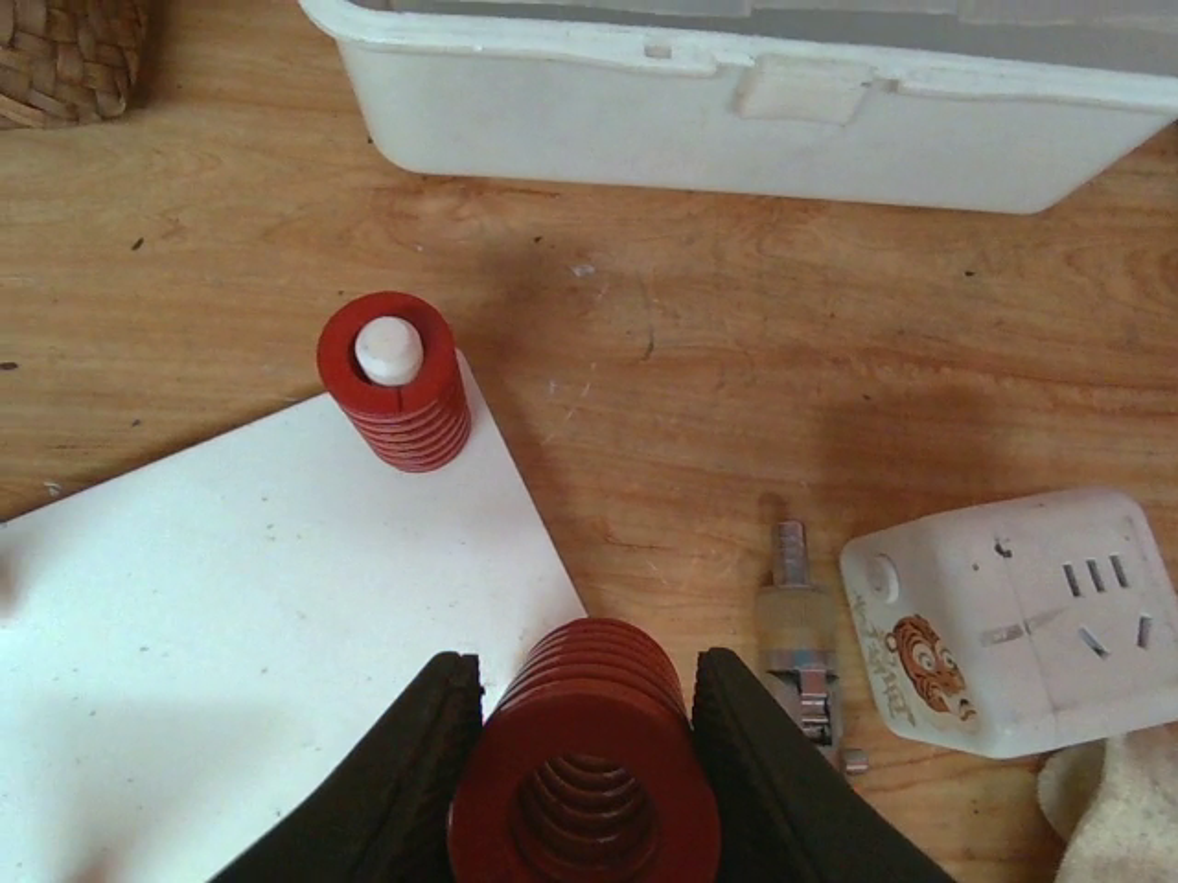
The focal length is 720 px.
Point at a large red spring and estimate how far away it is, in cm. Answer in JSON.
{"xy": [589, 775], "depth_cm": 9.8}
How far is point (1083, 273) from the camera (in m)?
0.261
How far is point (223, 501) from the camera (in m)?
0.195
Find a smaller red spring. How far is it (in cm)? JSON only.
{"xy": [391, 385], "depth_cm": 15.6}
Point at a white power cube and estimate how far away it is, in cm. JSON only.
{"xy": [1013, 617], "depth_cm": 16.4}
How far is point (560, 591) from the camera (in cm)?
19.7
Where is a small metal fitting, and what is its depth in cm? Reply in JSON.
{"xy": [796, 628], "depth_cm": 19.5}
